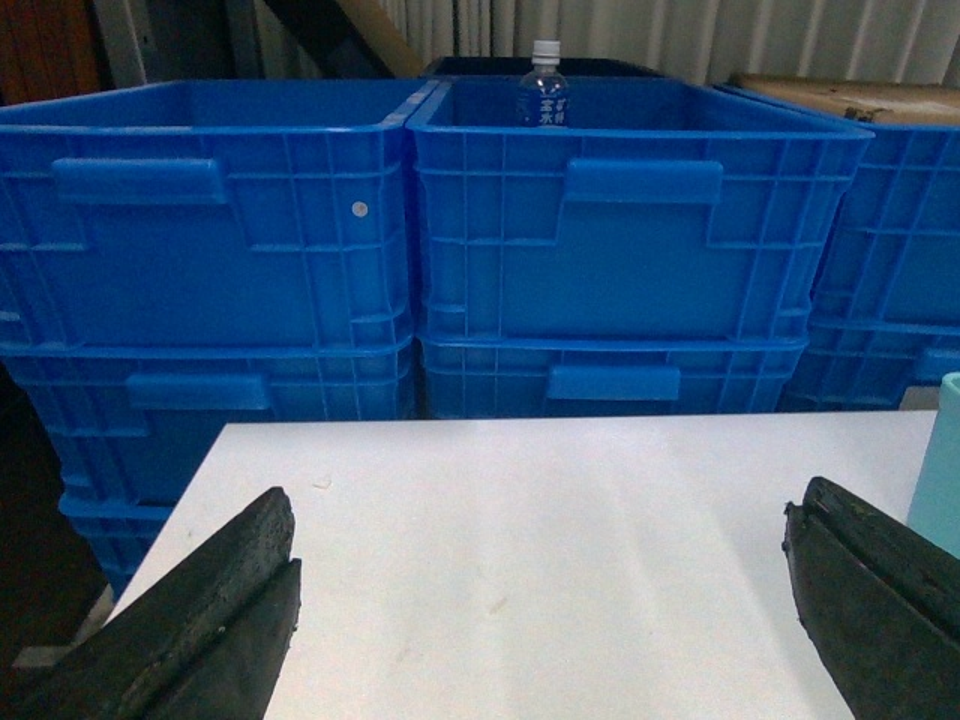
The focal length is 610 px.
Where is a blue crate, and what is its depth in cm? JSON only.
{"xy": [668, 218], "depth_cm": 42.9}
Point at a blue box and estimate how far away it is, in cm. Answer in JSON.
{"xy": [512, 378], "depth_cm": 49.4}
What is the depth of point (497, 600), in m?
0.330
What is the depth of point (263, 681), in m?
0.091
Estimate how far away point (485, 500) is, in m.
0.404
